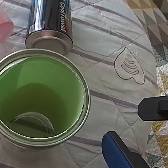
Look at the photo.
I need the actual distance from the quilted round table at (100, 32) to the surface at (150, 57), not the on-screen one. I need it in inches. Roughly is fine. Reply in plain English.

distance from the quilted round table at (100, 32) to the surface at (150, 57) is roughly 4in

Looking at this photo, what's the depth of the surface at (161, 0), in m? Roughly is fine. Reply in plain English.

In this image, the depth of the surface at (161, 0) is roughly 1.09m.

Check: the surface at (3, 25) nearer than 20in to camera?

Yep

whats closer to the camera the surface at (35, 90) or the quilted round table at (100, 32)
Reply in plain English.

Between the surface at (35, 90) and the quilted round table at (100, 32), the one that comes first in depth is the surface at (35, 90).

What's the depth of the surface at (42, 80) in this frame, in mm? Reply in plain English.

Measured from the camera, the surface at (42, 80) is 147mm away.

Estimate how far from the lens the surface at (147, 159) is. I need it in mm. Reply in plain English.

The z-distance from the camera to the surface at (147, 159) is 780mm.

